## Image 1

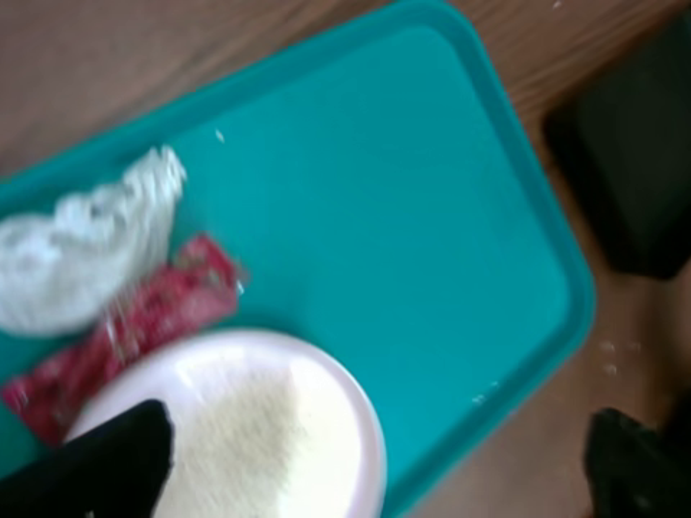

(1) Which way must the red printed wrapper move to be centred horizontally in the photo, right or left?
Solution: right
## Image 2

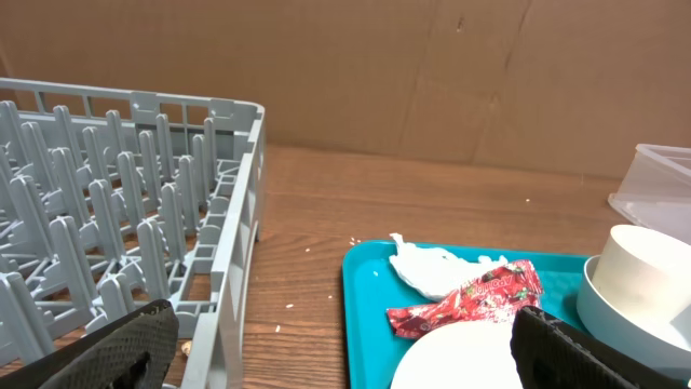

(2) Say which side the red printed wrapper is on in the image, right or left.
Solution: right
